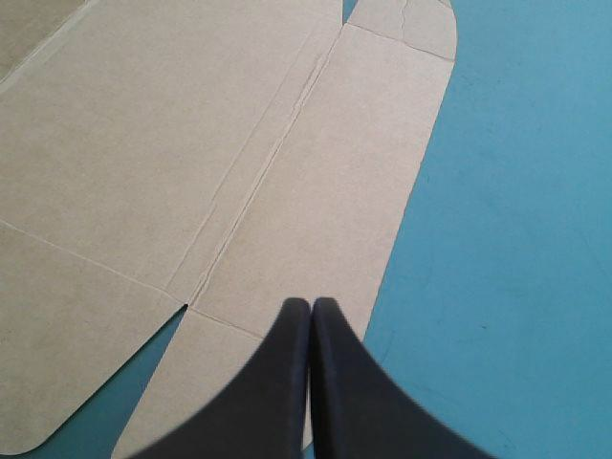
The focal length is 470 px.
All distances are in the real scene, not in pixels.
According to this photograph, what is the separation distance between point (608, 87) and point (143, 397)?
43.9 cm

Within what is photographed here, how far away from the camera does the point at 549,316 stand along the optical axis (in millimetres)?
299

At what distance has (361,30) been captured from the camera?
409 millimetres

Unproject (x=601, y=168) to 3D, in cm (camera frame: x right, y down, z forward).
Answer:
(23.0, -3.0, 36.9)

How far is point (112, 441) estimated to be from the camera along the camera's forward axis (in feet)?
0.763

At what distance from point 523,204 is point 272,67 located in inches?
8.43

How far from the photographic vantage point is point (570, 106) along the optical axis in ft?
1.307

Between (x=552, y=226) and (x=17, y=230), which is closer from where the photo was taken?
(x=17, y=230)

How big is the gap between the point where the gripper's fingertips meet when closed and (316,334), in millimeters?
25

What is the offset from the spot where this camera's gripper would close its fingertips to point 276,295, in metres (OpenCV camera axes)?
(-0.018, 0.021, 0.158)

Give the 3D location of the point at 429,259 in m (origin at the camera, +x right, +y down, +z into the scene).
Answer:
(0.081, 0.034, 0.307)

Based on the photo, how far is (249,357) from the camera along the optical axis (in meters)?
0.261

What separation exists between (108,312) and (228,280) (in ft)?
0.219

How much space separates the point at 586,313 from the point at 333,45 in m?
0.271

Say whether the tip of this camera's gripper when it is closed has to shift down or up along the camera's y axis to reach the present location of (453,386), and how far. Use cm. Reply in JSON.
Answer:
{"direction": "down", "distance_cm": 6.9}

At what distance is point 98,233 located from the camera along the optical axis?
0.931 feet

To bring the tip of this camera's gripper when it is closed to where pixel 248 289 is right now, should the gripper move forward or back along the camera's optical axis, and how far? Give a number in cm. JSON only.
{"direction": "forward", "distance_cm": 15.8}

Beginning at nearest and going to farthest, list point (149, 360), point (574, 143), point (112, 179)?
1. point (149, 360)
2. point (112, 179)
3. point (574, 143)

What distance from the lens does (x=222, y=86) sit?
13.99 inches

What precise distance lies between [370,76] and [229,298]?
0.215 m

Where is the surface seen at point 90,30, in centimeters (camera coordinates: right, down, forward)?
(-16.4, -13.5, 36.4)

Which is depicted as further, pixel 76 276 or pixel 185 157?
pixel 185 157

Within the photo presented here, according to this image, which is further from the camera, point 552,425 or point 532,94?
point 532,94

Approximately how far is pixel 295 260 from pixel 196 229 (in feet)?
0.213

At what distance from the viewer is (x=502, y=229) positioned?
32.7 centimetres

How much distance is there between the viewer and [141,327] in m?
0.261

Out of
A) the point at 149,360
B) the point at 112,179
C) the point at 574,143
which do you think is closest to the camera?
the point at 149,360
